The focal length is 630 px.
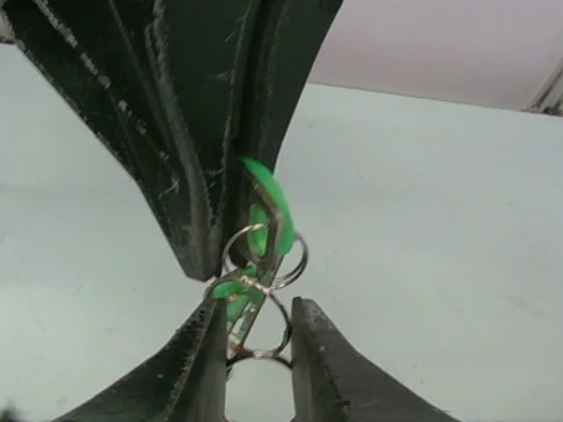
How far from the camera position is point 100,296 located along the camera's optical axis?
45.0 cm

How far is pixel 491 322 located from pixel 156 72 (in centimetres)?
49.7

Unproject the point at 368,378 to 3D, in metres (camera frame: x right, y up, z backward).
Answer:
(0.013, -0.025, -0.094)

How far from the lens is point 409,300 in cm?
53.2

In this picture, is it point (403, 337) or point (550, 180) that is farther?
point (550, 180)

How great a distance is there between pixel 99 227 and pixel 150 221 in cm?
4.1

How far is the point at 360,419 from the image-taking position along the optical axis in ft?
0.250

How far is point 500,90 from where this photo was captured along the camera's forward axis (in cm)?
85.4

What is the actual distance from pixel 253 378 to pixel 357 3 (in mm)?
467

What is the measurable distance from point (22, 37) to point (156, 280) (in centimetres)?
35.1

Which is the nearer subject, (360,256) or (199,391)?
(199,391)

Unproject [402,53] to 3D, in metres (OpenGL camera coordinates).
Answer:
(0.147, 0.192, -0.788)

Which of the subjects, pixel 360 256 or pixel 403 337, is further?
pixel 360 256

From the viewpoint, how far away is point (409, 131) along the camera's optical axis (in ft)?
2.296

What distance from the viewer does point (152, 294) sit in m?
0.463

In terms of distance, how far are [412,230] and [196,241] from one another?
47.3 centimetres

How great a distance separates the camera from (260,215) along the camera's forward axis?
0.129m

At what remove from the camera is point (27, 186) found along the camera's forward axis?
1.642 ft

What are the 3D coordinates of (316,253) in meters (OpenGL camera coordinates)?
(0.029, -0.037, -0.538)

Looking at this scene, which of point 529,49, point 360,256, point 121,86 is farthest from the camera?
point 529,49

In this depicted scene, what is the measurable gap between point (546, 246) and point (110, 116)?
0.579 m

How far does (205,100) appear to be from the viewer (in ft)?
0.362

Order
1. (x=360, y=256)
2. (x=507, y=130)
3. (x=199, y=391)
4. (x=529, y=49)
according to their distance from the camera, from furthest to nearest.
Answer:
1. (x=529, y=49)
2. (x=507, y=130)
3. (x=360, y=256)
4. (x=199, y=391)
